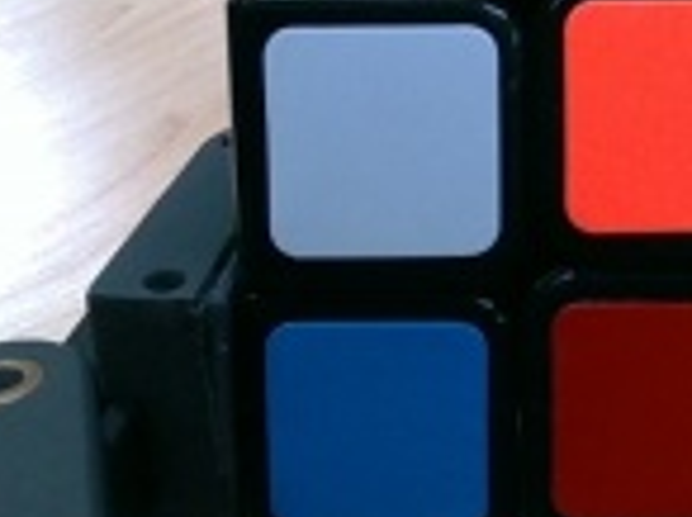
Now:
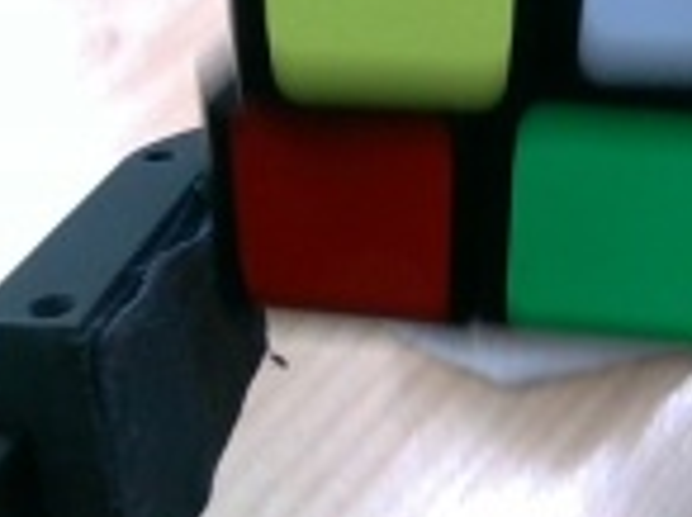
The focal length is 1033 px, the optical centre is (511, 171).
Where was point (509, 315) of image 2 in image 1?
moved
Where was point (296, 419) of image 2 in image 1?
hidden
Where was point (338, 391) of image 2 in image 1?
hidden
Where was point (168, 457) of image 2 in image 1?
on the gripper
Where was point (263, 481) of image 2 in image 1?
hidden
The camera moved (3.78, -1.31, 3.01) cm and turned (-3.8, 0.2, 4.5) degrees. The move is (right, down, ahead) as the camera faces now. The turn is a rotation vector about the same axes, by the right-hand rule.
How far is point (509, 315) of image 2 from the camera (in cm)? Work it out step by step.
Match in image 1: it moved, so can't triangulate
Depth by eye ≈ 9.2 cm
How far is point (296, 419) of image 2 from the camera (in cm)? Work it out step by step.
Match in image 1: hidden, so can't triangulate
Depth by eye ≈ 19.0 cm
